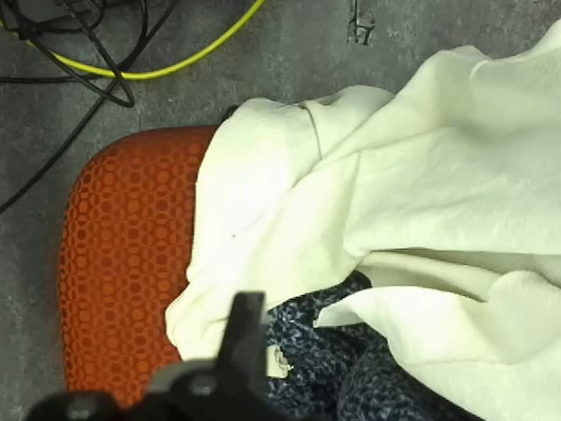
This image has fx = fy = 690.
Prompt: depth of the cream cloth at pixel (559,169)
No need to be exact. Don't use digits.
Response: Forty-seven centimetres.

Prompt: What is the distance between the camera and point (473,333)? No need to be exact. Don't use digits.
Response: Fifty-two centimetres.

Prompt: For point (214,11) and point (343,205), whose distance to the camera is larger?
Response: Point (214,11).

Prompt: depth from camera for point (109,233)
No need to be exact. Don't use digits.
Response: Seventy-six centimetres.

